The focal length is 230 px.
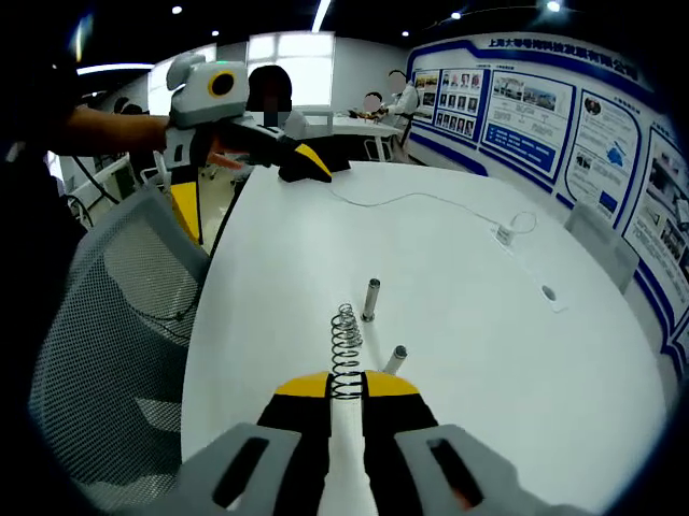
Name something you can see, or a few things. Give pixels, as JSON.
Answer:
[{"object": "mesh chair", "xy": [109, 324]}]

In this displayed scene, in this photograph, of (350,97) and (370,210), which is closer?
(370,210)

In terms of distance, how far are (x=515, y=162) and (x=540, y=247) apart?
6.834ft

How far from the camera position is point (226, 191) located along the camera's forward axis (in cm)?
237.2

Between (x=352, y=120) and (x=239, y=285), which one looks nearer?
(x=239, y=285)

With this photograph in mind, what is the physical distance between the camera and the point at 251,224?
40.4 centimetres

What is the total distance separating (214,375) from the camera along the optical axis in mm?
187

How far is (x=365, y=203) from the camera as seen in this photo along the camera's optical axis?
494 mm

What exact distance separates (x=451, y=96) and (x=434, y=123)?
0.648m

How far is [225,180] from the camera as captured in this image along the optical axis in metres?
2.691

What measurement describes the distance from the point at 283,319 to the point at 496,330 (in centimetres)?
28.0

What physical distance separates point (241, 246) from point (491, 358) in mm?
404

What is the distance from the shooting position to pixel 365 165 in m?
0.746

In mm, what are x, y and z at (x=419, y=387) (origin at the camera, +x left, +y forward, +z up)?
(-73, 201, -124)

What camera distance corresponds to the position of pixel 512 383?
0.638 ft

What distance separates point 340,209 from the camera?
466mm

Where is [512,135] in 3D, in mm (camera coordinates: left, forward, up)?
(-1758, 1642, 1397)
